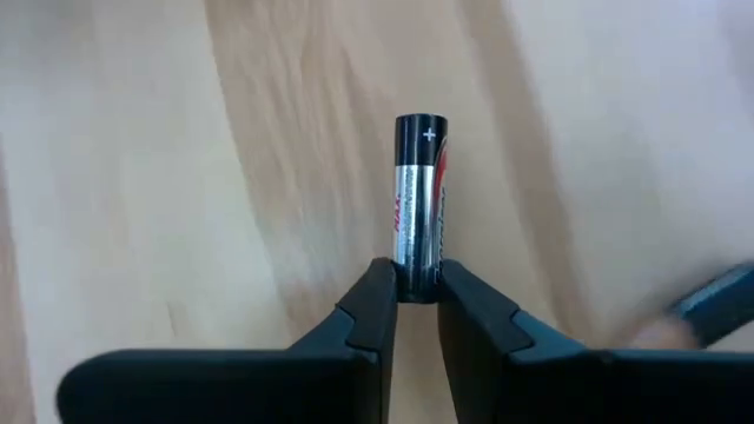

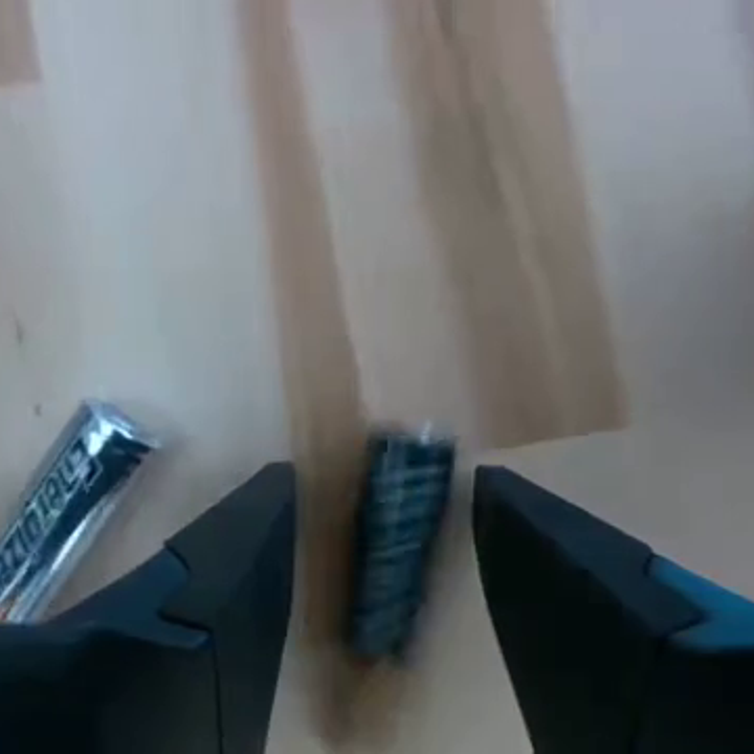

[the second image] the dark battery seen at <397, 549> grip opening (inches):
0.5
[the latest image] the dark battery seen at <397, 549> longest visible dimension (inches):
1.5
